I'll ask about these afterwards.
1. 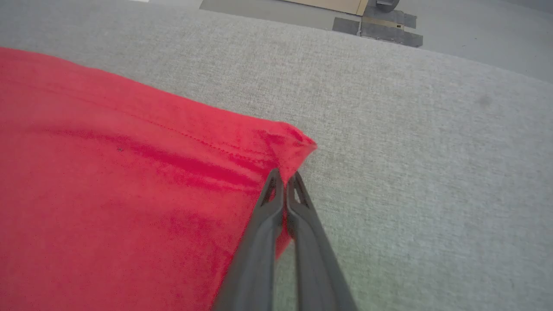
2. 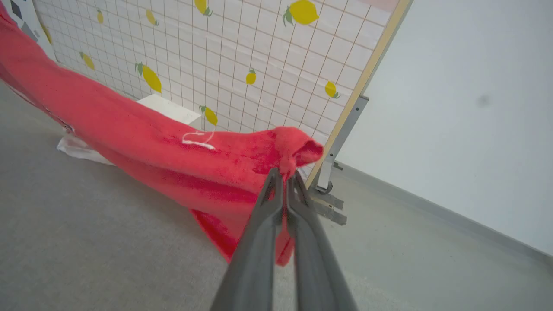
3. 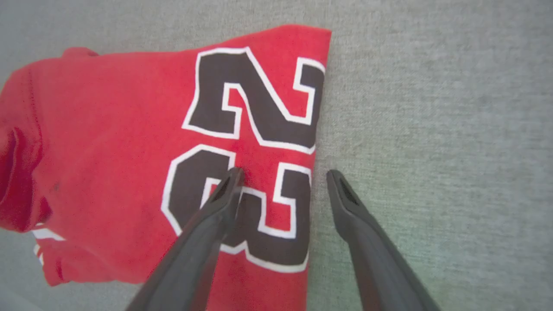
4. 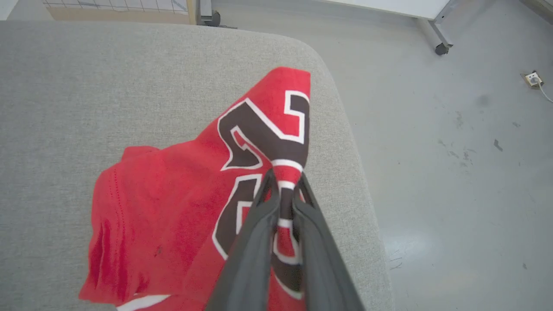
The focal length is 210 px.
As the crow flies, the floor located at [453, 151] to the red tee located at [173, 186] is 102 cm.
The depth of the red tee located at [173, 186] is 18 cm.
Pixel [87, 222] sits 19 cm from the camera.
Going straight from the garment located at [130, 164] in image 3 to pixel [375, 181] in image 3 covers 13 cm.
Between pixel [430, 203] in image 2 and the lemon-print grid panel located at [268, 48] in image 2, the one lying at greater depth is pixel [430, 203] in image 2.
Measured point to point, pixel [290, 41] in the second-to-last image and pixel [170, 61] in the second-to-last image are 7 cm apart.
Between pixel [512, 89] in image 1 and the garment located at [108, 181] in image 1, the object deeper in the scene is pixel [512, 89] in image 1.
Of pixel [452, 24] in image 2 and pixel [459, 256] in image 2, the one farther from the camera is pixel [459, 256] in image 2.
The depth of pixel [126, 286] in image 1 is 10 cm.
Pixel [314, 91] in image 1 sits 15 cm from the camera.
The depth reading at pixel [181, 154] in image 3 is 11 cm.
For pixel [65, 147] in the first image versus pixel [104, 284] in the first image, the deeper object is pixel [65, 147] in the first image.
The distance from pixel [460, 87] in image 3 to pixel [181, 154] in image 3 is 14 cm.
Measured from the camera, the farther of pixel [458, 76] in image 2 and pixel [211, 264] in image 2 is pixel [458, 76] in image 2.
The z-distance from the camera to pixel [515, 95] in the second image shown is 57 cm.
